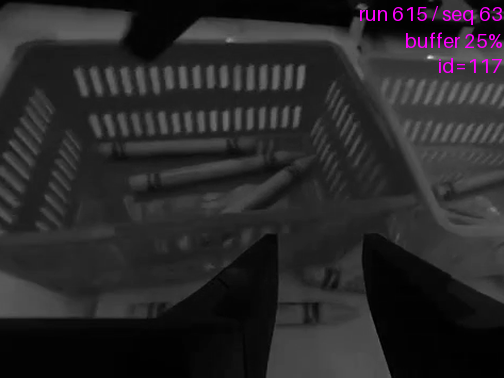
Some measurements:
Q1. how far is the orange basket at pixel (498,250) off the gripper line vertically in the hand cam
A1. Down 13 millimetres

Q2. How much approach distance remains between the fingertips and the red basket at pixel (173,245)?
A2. Approximately 9 millimetres

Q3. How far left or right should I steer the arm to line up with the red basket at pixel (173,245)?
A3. Left 50 millimetres

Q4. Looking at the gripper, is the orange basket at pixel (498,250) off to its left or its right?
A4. Right

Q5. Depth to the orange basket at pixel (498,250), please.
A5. Approximately 130 millimetres

